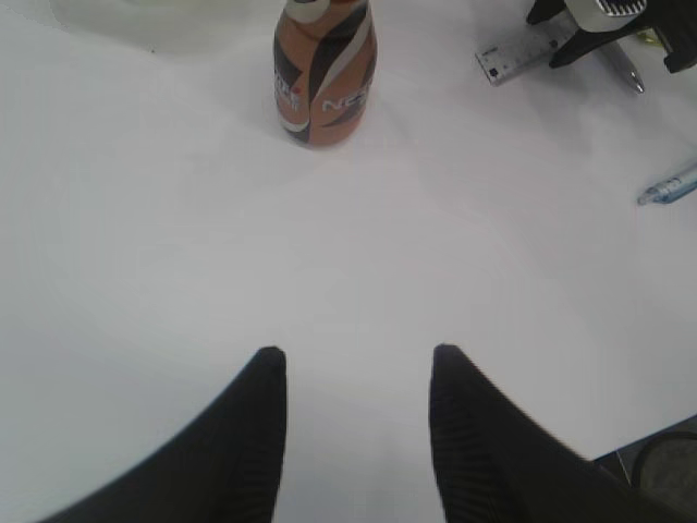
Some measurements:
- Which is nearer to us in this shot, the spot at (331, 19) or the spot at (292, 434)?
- The spot at (331, 19).
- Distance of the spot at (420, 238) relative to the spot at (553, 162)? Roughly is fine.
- About 11 cm.
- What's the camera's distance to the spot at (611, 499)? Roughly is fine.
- About 6 cm.
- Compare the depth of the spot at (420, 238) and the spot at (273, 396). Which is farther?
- The spot at (420, 238).
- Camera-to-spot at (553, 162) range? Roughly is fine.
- About 38 cm.
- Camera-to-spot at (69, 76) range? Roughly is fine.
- About 35 cm.
